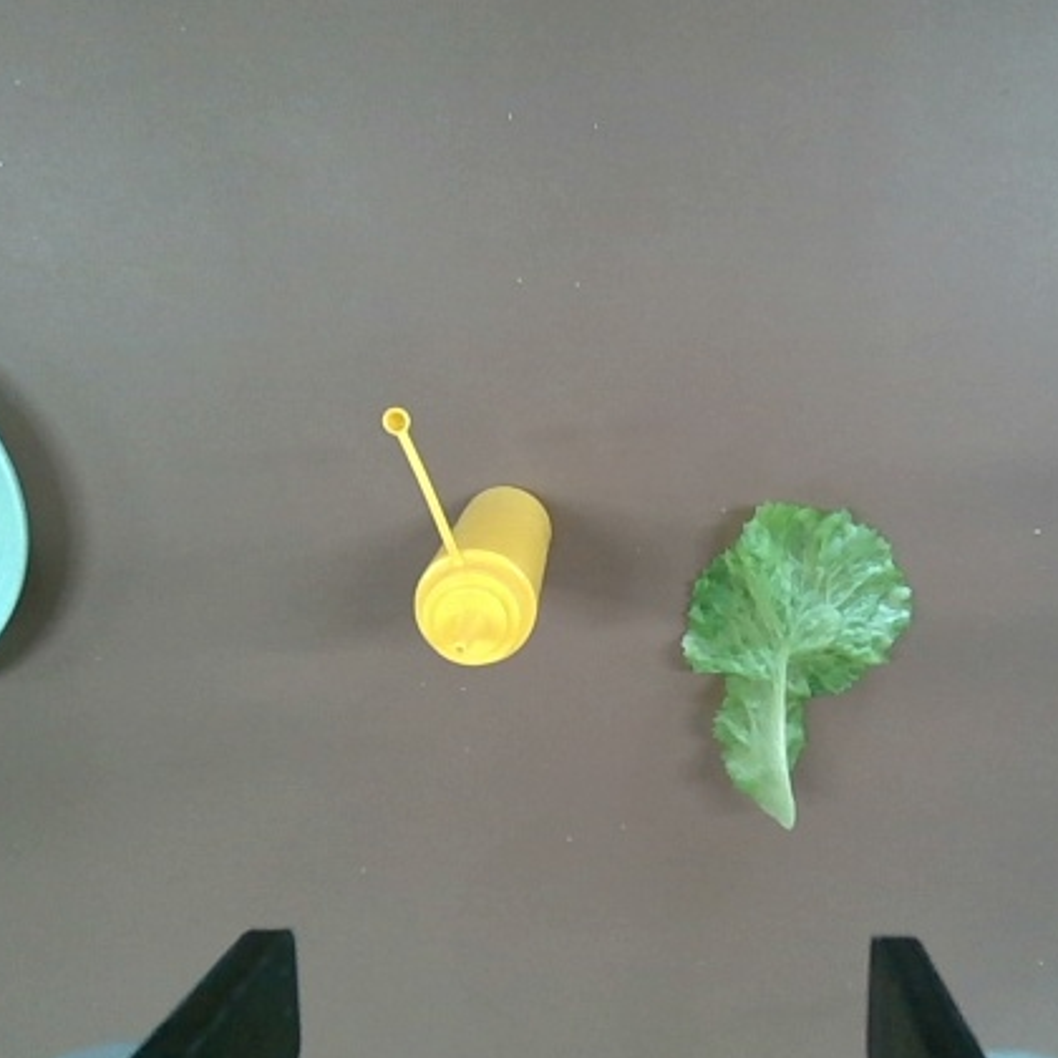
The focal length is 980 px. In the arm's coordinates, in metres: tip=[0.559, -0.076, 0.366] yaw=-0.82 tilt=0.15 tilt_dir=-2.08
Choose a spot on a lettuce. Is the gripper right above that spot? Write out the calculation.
Lettuce: pixel (804, 605)
Going straight down, the gripper lands at: (595, 537)
Error right in the picture: about 0.108 m
Error up in the picture: about -0.035 m
Picture right, in the arm's axes = (cos(yaw), sin(yaw)) = (cos(-0.82), sin(-0.82)) = (0.682, -0.731)
Picture up, in the arm's axes = (-sin(yaw), cos(yaw)) = (0.731, 0.682)
Move = error right * picture right + error up * picture up = 0.108 * (0.682, -0.731) + (-0.035) * (0.731, 0.682) = (0.048, -0.103) m
Target = tip + move = (0.559, -0.076) + (0.048, -0.103) = (0.607, -0.179) m
Length of the move = sqrt(0.048^2 + (-0.103)^2) = 0.114 m
Lined up (within 0.02 m)? 0.114 >= 0.02, so no
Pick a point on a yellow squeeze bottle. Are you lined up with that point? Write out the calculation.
Yellow squeeze bottle: pixel (479, 588)
Going straight down, the gripper lands at: (595, 537)
Error right in the picture: about -0.043 m
Error up in the picture: about 0.011 m (measured in the arm's xy plane; from this camera angle, the point appears below the landing spot)
Picture right, in the arm's axes = (cos(yaw), sin(yaw)) = (cos(-0.82), sin(-0.82)) = (0.682, -0.731)
Picture up, in the arm's axes = (-sin(yaw), cos(yaw)) = (0.731, 0.682)
Move = error right * picture right + error up * picture up = -0.043 * (0.682, -0.731) + 0.011 * (0.731, 0.682) = (-0.021, 0.039) m
Target = tip + move = (0.559, -0.076) + (-0.021, 0.039) = (0.538, -0.037) m
Length of the move = sqrt((-0.021)^2 + 0.039^2) = 0.044 m
Lined up (within 0.02 m)? 0.044 >= 0.02, so no
